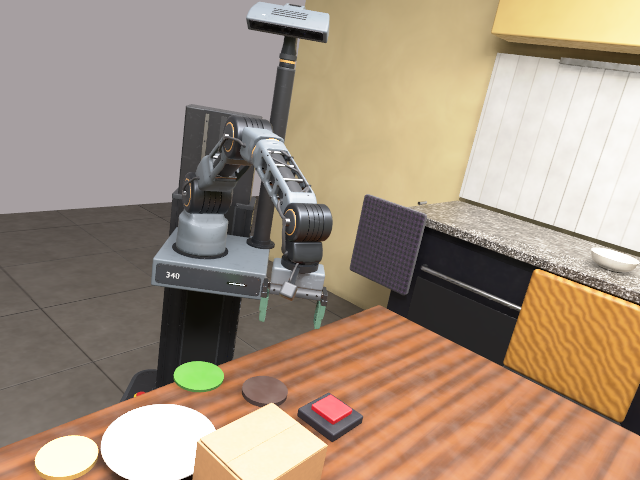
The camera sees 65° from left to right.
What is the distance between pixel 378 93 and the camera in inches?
121.32

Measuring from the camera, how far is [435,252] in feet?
7.41

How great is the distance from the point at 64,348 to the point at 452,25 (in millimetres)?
2578

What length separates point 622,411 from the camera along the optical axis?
1733mm

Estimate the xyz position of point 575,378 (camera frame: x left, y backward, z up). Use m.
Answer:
(-0.930, -1.822, -0.504)

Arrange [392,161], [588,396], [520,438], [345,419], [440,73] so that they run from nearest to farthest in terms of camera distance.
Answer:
[345,419] < [520,438] < [588,396] < [440,73] < [392,161]

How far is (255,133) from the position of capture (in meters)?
1.03

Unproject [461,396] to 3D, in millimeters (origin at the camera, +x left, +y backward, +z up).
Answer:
(-331, -1171, -366)

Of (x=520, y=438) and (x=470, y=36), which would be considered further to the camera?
(x=470, y=36)

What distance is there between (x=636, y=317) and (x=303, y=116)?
2.45 metres

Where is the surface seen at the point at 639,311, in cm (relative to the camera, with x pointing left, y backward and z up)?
(-106.2, -166.4, -23.8)

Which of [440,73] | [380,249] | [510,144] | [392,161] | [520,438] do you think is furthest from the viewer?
[392,161]

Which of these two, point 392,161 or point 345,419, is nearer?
point 345,419

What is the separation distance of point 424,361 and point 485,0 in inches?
82.91

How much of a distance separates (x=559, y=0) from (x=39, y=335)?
283.5 centimetres

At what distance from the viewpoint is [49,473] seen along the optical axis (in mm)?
756

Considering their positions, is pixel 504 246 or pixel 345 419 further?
pixel 504 246

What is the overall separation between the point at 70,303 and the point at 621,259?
8.851ft

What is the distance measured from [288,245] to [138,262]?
110.57 inches

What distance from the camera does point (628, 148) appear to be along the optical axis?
7.278ft

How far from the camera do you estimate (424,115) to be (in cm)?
289.5

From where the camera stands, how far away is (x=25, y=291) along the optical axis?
279.3 centimetres

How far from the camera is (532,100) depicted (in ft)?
8.07
